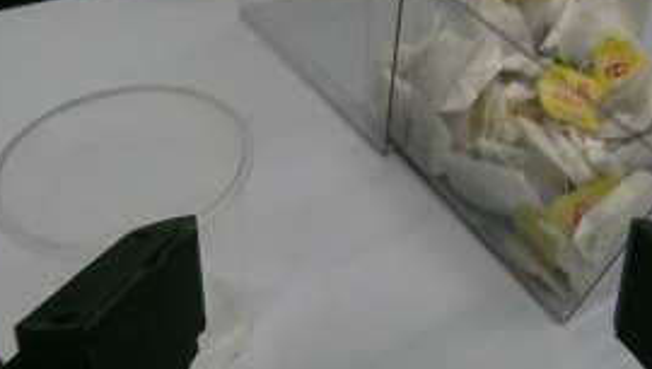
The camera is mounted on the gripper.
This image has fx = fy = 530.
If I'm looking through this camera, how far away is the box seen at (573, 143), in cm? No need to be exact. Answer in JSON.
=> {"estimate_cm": 20}
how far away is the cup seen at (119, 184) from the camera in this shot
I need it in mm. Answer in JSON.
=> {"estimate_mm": 184}
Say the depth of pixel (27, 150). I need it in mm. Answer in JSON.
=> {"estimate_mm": 160}
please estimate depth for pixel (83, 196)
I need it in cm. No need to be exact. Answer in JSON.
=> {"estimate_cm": 18}
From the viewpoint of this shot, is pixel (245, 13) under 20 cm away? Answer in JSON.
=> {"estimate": false}
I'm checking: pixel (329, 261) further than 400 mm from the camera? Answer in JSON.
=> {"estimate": false}
